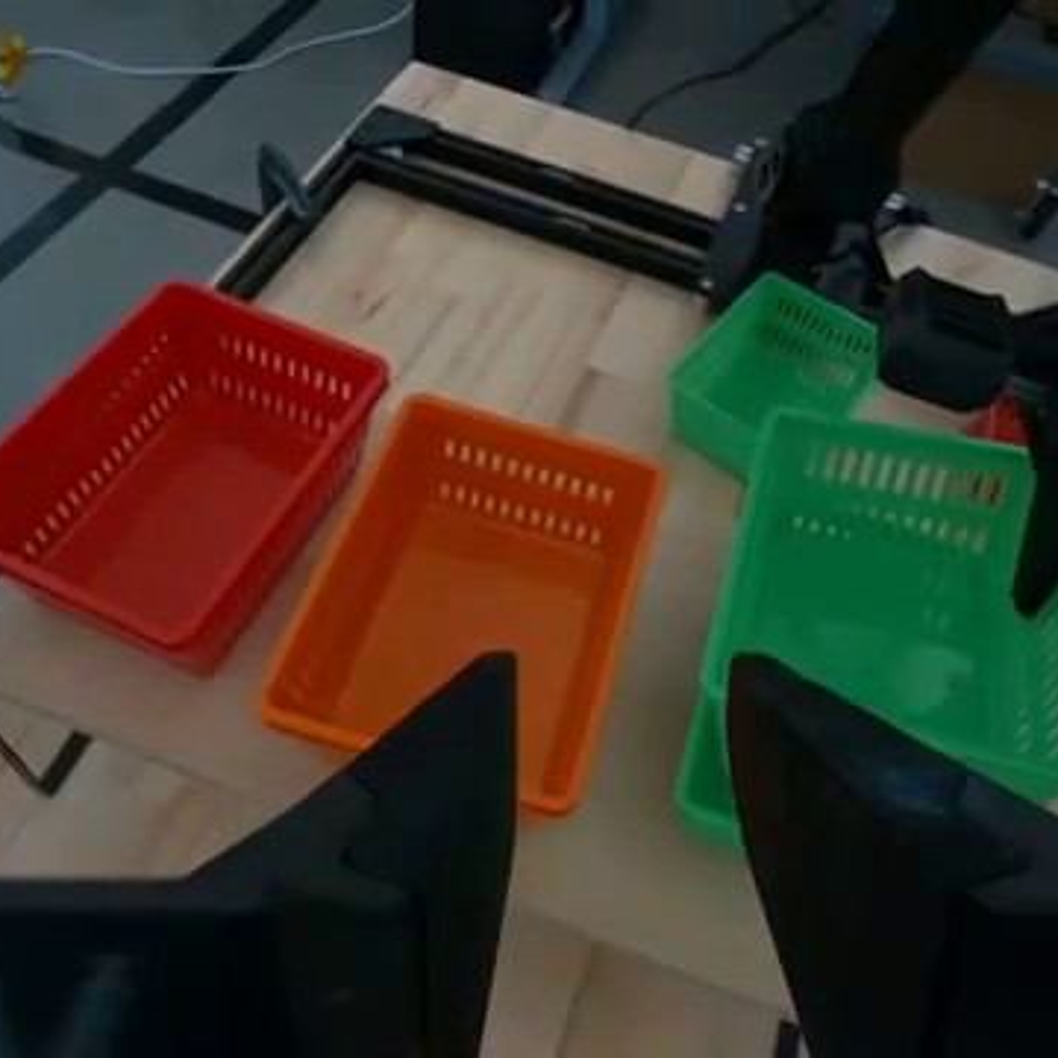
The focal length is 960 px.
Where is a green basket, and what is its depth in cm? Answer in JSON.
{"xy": [783, 354], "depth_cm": 73.5}
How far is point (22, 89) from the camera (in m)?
2.234
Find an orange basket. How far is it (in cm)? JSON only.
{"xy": [489, 556], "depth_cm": 41.6}
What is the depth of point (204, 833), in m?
0.487
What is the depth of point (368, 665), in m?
0.381
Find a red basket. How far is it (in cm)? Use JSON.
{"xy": [148, 498], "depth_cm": 41.4}
